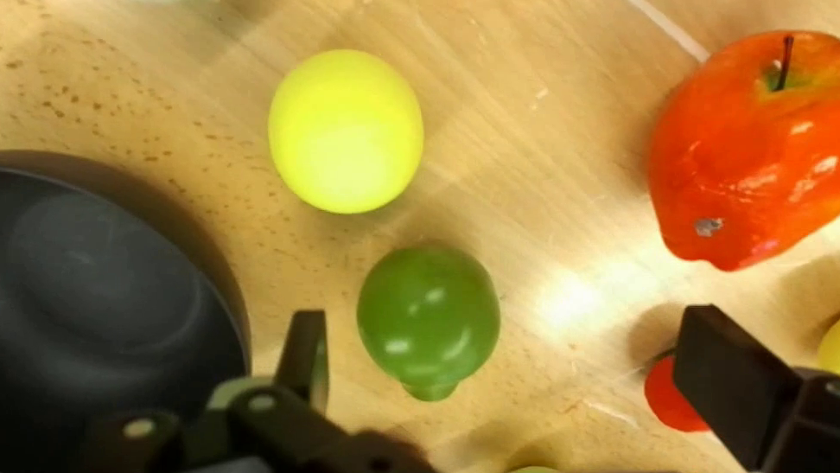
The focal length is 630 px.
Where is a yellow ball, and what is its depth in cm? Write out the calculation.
Location: (347, 132)
Edge pixels: (345, 49), (345, 214)
Apparent size = 214 - 49 = 165 px
Real size ≈ 5.4 cm
Distance = focal length · real size / apparent size = 630 · 5.4 / 165 = 20.6 cm
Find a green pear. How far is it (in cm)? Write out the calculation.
Location: (429, 321)
Edge pixels: (377, 262), (480, 366)
Apparent size = √((480 - 377)² + (366 - 262)²) = 146 px
Real size ≈ 6.2 cm
Distance = focal length · real size / apparent size = 630 · 6.2 / 146 = 26.8 cm
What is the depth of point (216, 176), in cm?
28.2
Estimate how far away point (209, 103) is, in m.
0.26
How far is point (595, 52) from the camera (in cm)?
25.0
